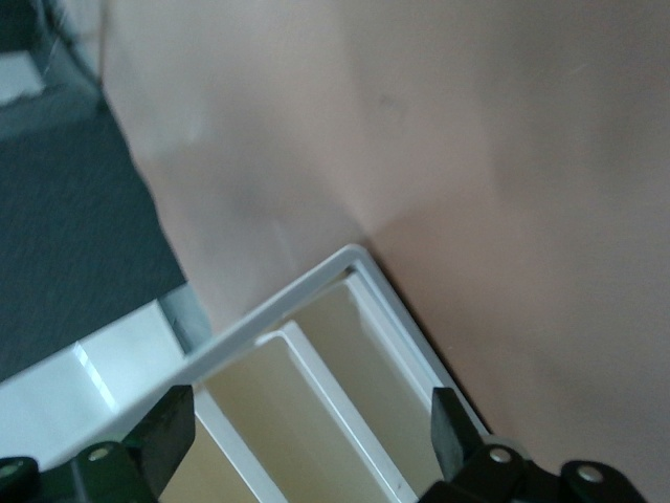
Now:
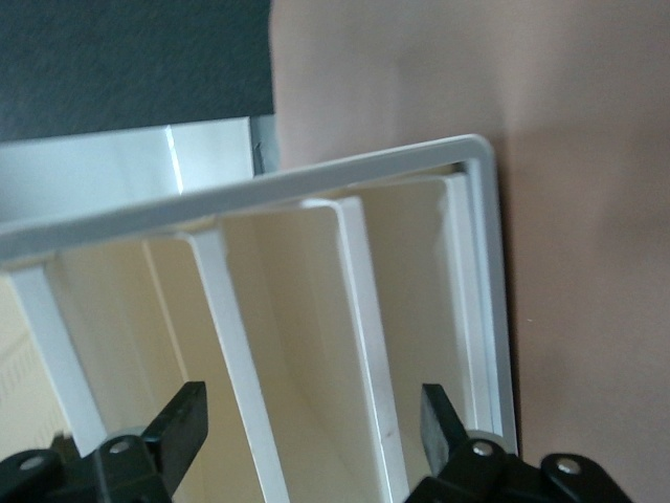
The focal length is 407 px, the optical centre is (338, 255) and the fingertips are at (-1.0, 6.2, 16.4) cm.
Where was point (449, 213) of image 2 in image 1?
[359, 302]
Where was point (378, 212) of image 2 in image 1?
[311, 324]
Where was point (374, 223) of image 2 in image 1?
[313, 334]
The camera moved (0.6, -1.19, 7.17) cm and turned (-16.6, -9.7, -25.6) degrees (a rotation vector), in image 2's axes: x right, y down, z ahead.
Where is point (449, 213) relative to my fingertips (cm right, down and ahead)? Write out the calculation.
Match in image 1: (359, 302)
Lens distortion: small
With the camera's turn undone = (359, 302) rotated by (16.6, 9.7, 25.6) degrees = (431, 207)
Shift in x = 431 - 449 = -18 px
Pixels from centre = 431 - 338 = 93 px
Depth = (focal length · move right - pixels from centre · move ahead) / shift = (407 · 0.6 - 93 · 7.17) / (-18) = (244.2 - 666.81) / (-18) = -422.61 / (-18) = 23.5 cm
Right of the camera = (x - centre x) · depth / focal length = (449 - 338) · 23.5 / 407 = 6.4 cm
Down from the camera = (y - centre y) · depth / focal length = (213 - 255) · 23.5 / 407 = -2.4 cm
From the fingertips = (right, down, depth) - fingertips = (6.4, -2.4, 23.5) - (-1.0, 6.2, 16.4) = (7.4, -8.6, 7.1) cm
Between the fingers? no
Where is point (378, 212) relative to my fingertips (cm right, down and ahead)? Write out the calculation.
Match in image 1: (311, 324)
Lens distortion: small
With the camera's turn undone = (311, 324) rotated by (16.6, 9.7, 25.6) degrees = (377, 206)
Shift in y = 206 - 212 = -6 px, too small to triangulate
Depth by eye ≈ 28.2 cm
Right of the camera = (x - centre x) · depth / focal length = (378 - 338) · 28.2 / 407 = 2.8 cm
Down from the camera = (y - centre y) · depth / focal length = (212 - 255) · 28.2 / 407 = -3.0 cm
From the fingertips = (right, down, depth) - fingertips = (2.8, -3.0, 28.2) - (-1.0, 6.2, 16.4) = (3.8, -9.2, 11.8) cm
Between the fingers? no
